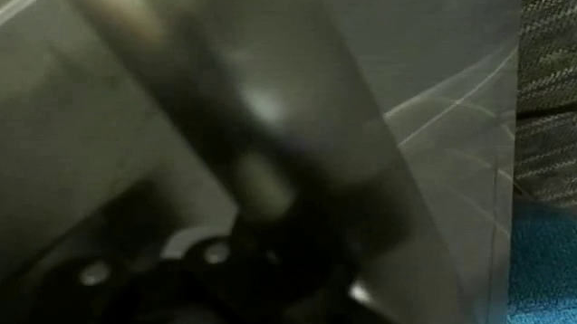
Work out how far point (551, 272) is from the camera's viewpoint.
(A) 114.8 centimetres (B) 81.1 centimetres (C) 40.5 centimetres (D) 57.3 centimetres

D

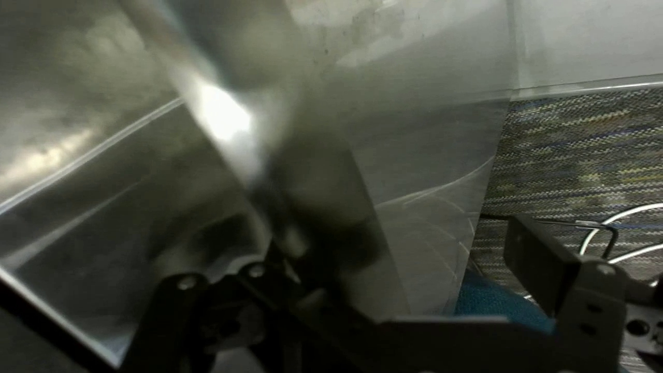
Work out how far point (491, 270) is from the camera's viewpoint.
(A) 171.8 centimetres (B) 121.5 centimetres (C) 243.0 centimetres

B

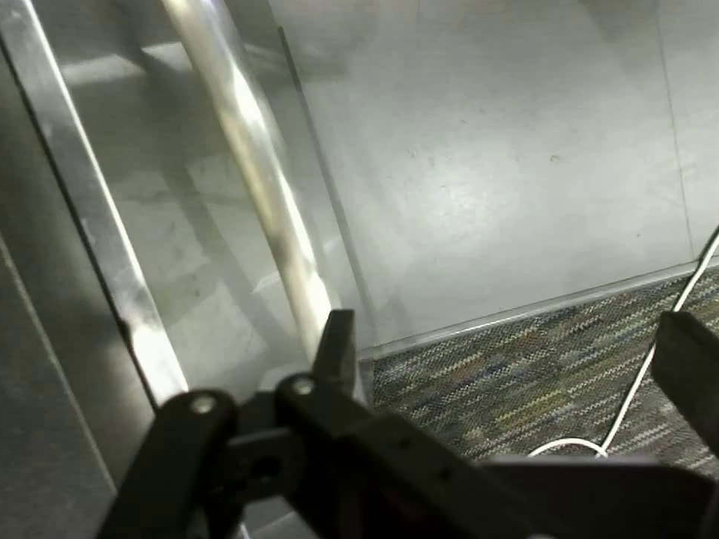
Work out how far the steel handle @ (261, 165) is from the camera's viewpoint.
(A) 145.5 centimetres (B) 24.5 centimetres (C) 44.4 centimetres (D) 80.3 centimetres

B

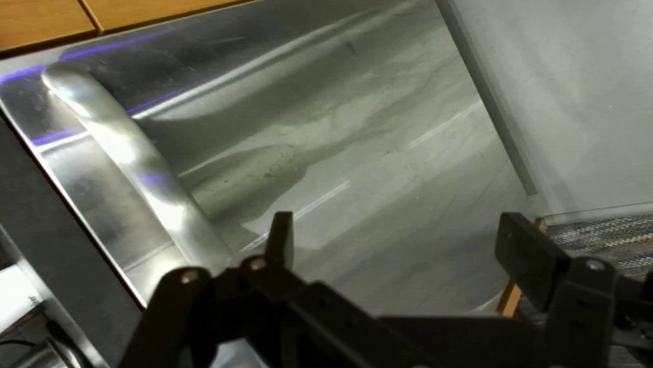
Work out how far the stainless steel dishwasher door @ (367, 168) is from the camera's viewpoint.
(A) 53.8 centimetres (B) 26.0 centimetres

A

